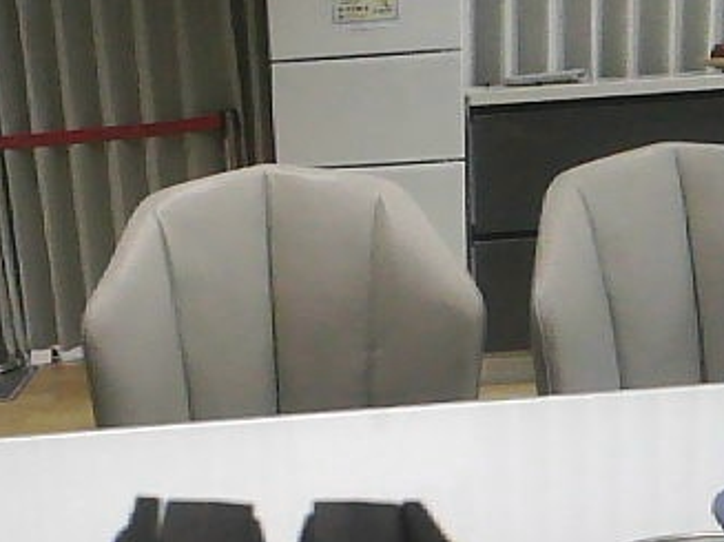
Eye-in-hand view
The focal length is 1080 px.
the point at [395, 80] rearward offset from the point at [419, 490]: 8.1 feet
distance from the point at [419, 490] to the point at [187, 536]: 2.1 feet
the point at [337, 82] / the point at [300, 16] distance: 0.7 feet
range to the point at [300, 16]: 10.5 feet
